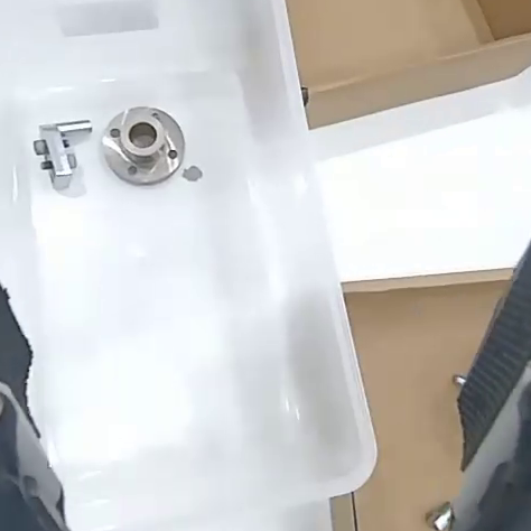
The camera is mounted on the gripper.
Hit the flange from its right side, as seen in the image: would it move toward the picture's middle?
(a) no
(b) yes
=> (a) no
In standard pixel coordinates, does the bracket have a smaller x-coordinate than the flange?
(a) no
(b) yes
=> (b) yes
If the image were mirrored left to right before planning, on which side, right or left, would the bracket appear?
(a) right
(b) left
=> (a) right
